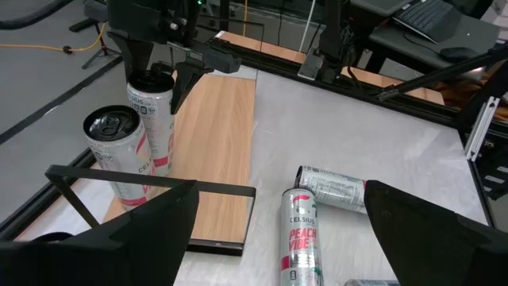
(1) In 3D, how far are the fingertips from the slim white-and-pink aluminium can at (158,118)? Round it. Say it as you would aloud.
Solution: ten inches
